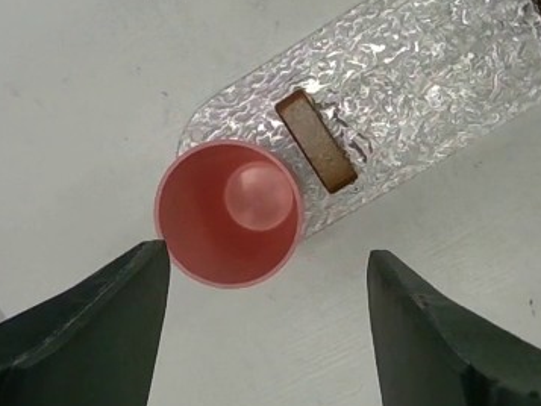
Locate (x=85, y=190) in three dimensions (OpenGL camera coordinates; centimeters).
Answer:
(-13.3, 0.9, -43.2)

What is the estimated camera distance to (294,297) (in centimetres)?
42.0

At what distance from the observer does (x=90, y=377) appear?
0.10 meters

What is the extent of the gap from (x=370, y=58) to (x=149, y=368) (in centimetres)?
30.7

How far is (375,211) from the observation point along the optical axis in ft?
1.33

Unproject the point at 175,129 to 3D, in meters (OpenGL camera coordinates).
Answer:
(-0.067, 0.051, -0.418)

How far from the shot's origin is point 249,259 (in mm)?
352

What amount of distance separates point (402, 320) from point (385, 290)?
0.057 ft

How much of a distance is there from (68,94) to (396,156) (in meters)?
0.23

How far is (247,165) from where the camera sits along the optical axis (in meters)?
0.41

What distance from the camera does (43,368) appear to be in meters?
0.08

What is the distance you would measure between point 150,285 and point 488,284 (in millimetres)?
321

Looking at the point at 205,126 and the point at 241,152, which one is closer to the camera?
the point at 241,152

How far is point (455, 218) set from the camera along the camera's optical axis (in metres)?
0.40

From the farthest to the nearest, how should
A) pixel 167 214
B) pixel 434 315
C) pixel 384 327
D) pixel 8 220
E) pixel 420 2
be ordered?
pixel 8 220
pixel 420 2
pixel 167 214
pixel 384 327
pixel 434 315

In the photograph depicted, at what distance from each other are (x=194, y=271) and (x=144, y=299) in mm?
187

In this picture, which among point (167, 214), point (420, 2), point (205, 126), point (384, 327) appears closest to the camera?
point (384, 327)

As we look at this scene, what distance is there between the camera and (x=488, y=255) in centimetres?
39.9

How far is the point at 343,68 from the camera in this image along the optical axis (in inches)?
15.61

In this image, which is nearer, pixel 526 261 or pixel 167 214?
pixel 167 214

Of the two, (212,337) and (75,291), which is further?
(212,337)

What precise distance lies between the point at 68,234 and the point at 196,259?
15.2 cm

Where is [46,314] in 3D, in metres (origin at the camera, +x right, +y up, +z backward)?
(-0.037, -0.018, -0.098)
